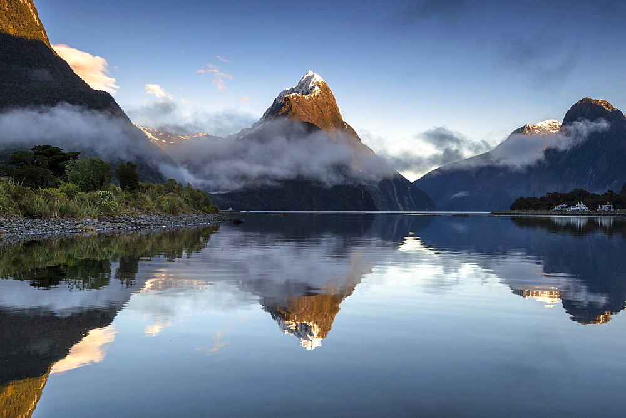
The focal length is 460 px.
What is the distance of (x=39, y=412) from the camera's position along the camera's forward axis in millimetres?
7191

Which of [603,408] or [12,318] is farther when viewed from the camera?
[12,318]

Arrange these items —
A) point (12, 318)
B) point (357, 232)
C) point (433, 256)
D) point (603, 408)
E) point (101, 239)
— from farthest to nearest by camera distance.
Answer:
point (357, 232), point (101, 239), point (433, 256), point (12, 318), point (603, 408)

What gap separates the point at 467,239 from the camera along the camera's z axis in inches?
2126

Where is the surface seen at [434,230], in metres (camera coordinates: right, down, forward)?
(20.02, 3.62, 76.62)

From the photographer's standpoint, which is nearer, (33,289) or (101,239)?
(33,289)

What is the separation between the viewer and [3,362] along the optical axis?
9195 mm

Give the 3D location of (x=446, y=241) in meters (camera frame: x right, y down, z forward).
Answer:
(14.58, 3.57, 50.81)

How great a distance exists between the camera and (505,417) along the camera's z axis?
7145mm

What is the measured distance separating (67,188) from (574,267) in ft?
249

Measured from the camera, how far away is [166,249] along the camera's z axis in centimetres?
3741

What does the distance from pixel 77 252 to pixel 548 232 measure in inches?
2495

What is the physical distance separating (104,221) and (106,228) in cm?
640

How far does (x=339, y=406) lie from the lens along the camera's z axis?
24.4ft

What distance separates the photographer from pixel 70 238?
150 feet

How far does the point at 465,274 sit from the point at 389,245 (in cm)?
1995

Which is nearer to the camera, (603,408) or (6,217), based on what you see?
(603,408)

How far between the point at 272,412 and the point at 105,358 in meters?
4.32

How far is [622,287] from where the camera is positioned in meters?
20.0

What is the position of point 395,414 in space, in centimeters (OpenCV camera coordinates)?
(127, 317, 716)

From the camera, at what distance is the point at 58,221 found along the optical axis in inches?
2360

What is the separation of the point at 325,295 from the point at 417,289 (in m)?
4.31

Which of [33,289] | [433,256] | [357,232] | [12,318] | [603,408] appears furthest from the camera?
[357,232]
